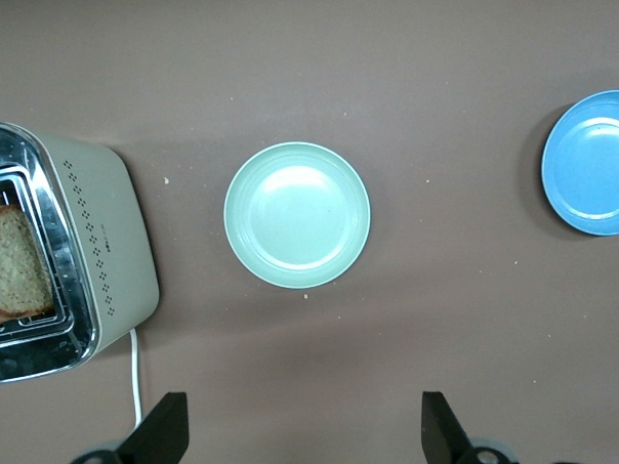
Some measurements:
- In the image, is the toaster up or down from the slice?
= up
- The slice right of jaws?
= no
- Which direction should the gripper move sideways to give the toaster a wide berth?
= right
